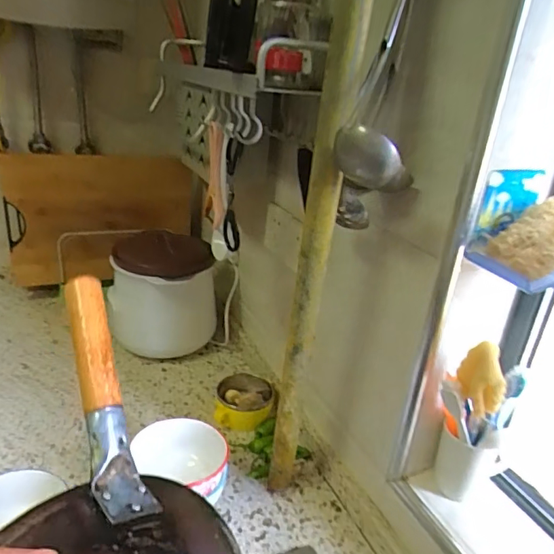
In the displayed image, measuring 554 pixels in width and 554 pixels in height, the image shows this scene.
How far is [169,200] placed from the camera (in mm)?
1107

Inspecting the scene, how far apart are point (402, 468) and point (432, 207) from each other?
0.317m

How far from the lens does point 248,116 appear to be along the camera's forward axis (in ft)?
1.895

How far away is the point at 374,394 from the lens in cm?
63.0

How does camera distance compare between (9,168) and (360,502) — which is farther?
(9,168)

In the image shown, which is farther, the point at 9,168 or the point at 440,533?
the point at 9,168

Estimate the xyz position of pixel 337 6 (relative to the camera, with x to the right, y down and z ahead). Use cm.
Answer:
(5.6, -24.9, 44.4)

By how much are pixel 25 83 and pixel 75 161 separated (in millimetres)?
189

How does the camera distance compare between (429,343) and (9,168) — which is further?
(9,168)

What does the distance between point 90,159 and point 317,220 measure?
707 mm

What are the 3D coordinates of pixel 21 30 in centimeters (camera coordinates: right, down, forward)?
(-50.2, -48.5, 94.8)

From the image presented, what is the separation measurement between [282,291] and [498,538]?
465 millimetres

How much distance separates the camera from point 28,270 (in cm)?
109.9

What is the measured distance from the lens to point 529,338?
53.4 cm

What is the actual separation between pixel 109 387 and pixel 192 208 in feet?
2.463

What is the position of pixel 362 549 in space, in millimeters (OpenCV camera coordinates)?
(110, 348, 617)

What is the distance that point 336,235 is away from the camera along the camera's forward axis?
0.641 metres

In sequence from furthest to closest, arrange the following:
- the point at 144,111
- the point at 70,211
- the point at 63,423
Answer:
the point at 144,111
the point at 70,211
the point at 63,423

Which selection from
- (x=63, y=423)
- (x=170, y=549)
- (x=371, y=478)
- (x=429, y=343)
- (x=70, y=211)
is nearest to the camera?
(x=170, y=549)

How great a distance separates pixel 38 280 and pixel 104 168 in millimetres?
308

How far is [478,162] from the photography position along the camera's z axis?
44.2cm

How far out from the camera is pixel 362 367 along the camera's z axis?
64.8 cm

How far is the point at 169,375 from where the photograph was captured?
2.990 feet
